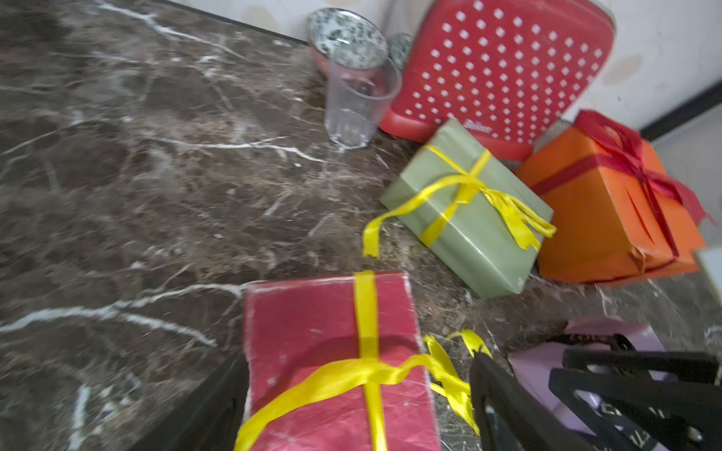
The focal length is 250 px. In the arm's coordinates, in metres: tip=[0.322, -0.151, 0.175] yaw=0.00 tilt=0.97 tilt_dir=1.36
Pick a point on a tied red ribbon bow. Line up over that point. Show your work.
Tied red ribbon bow: pixel (622, 158)
Spot straight below the gripper: (322, 365)
Gap right in the picture ≈ 0.356 m
Gap up in the picture ≈ 0.209 m
Picture right, in the arm's axes = (cos(yaw), sin(yaw)) = (cos(0.00), sin(0.00)) = (1.000, 0.000)
Picture up, in the arm's axes = (-sin(yaw), cos(yaw)) = (0.000, 1.000)
Move = gap right × picture right + gap up × picture up = 0.356 × (1.000, 0.000) + 0.209 × (0.000, 1.000) = (0.356, 0.209) m
New position = tip + move = (0.322, -0.151) + (0.356, 0.209) = (0.678, 0.058) m
Length of the move = √(0.356² + 0.209²) = 0.413 m
Already lined up (within 0.02 m)? 0.413 ≥ 0.02, so no
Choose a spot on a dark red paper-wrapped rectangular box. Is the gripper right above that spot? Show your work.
Dark red paper-wrapped rectangular box: pixel (302, 334)
Spot straight below the gripper: (322, 365)
Gap right in the picture ≈ -0.014 m
Gap up in the picture ≈ 0.018 m
Picture right, in the arm's axes = (cos(yaw), sin(yaw)) = (cos(0.00), sin(0.00)) = (1.000, 0.000)
Picture up, in the arm's axes = (-sin(yaw), cos(yaw)) = (0.000, 1.000)
Move = gap right × picture right + gap up × picture up = -0.014 × (1.000, 0.000) + 0.018 × (0.000, 1.000) = (-0.014, 0.018) m
New position = tip + move = (0.322, -0.151) + (-0.014, 0.018) = (0.308, -0.133) m
Length of the move = √((-0.014)² + 0.018²) = 0.023 m
Lined up (within 0.02 m)? 0.023 ≥ 0.02, so no
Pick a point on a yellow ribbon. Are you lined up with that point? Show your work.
Yellow ribbon: pixel (520, 218)
Spot straight below the gripper: (322, 365)
Gap right in the picture ≈ 0.216 m
Gap up in the picture ≈ 0.134 m
Picture right, in the arm's axes = (cos(yaw), sin(yaw)) = (cos(0.00), sin(0.00)) = (1.000, 0.000)
Picture up, in the arm's axes = (-sin(yaw), cos(yaw)) = (0.000, 1.000)
Move = gap right × picture right + gap up × picture up = 0.216 × (1.000, 0.000) + 0.134 × (0.000, 1.000) = (0.216, 0.134) m
New position = tip + move = (0.322, -0.151) + (0.216, 0.134) = (0.538, -0.017) m
Length of the move = √(0.216² + 0.134²) = 0.254 m
Lined up (within 0.02 m)? 0.254 ≥ 0.02, so no
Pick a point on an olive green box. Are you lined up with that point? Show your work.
Olive green box: pixel (475, 245)
Spot straight below the gripper: (322, 365)
Gap right in the picture ≈ 0.158 m
Gap up in the picture ≈ 0.103 m
Picture right, in the arm's axes = (cos(yaw), sin(yaw)) = (cos(0.00), sin(0.00)) = (1.000, 0.000)
Picture up, in the arm's axes = (-sin(yaw), cos(yaw)) = (0.000, 1.000)
Move = gap right × picture right + gap up × picture up = 0.158 × (1.000, 0.000) + 0.103 × (0.000, 1.000) = (0.158, 0.103) m
New position = tip + move = (0.322, -0.151) + (0.158, 0.103) = (0.480, -0.048) m
Length of the move = √(0.158² + 0.103²) = 0.189 m
Lined up (within 0.02 m)? 0.189 ≥ 0.02, so no
